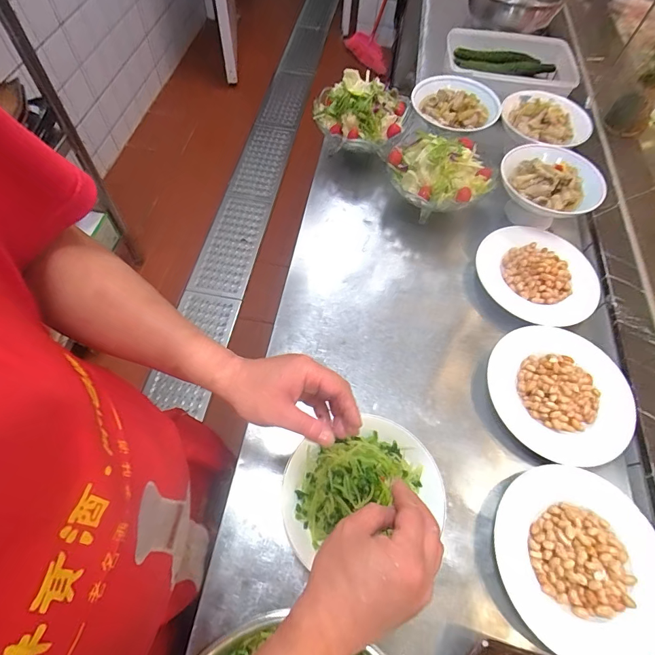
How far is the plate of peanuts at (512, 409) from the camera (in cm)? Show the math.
Endpoints: (489, 396), (633, 396)
Physical size ≈ 23.7 cm
Size in pixels = 633 - 489 = 144 px
Focal length ≈ 390 px
Depth = focal length * physical size / size in pixels = 390 * 23.7 / 144 = 64.2 cm
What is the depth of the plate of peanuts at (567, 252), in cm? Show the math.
Endpoints: (477, 276), (597, 276)
Physical size ≈ 23.4 cm
Size in pixels = 597 - 477 = 120 px
Depth = focal length * physical size / size in pixels = 390 * 23.4 / 120 = 76.0 cm
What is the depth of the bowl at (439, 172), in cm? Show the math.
Endpoints: (393, 186), (475, 144)
Physical size ≈ 19.0 cm
Size in pixels = sqrt((475 - 393)^2 + (186 - 144)^2) = 92 px
Depth = focal length * physical size / size in pixels = 390 * 19.0 / 92 = 80.5 cm
